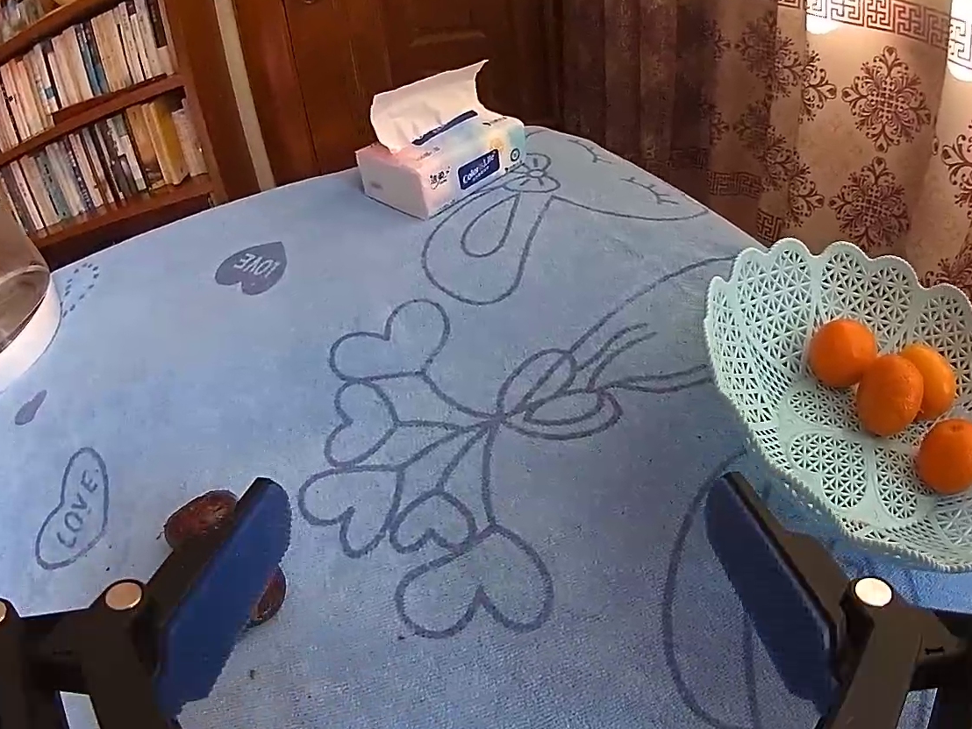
> Depth of the blue cloth from the viewer? In inches, please. Leave out the unit.
6.9
> distance camera the tissue pack seen at x=417, y=179
In inches, please. Leave out the unit.
16.2
> The tissue pack seen at x=417, y=179 — real length? In inches, please. Leave out the unit.
5.9
> Please compute the straight-line distance between the blue cloth seen at x=510, y=662 and the tissue pack seen at x=417, y=179. In inches, please. Leave out the unit.
13.6
